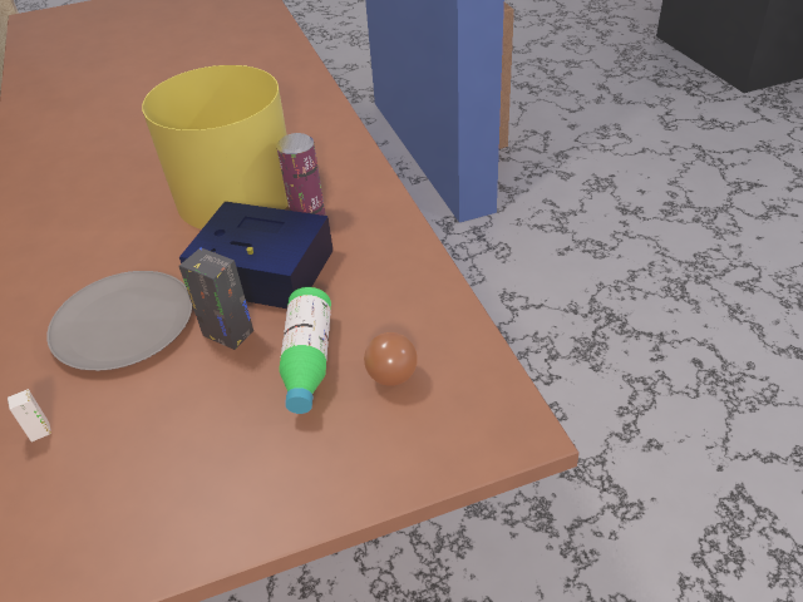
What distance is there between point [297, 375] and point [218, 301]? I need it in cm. 13.6
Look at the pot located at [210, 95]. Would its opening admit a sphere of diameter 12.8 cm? Yes
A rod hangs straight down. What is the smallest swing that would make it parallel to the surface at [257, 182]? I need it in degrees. 1
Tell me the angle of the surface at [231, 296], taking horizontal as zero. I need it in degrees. 90
